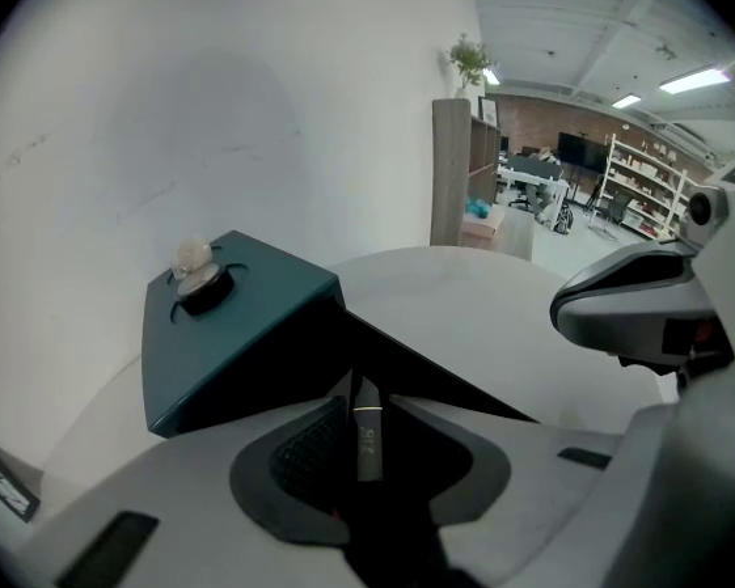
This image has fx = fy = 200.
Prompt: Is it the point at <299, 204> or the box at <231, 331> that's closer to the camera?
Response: the box at <231, 331>

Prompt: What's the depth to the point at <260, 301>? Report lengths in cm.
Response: 12.3cm

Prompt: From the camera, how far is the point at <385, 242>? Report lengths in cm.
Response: 58.7cm

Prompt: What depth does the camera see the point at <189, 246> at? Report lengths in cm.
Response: 15.8cm

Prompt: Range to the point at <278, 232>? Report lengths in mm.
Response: 319mm

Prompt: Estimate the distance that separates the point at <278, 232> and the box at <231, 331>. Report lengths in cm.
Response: 26.0cm

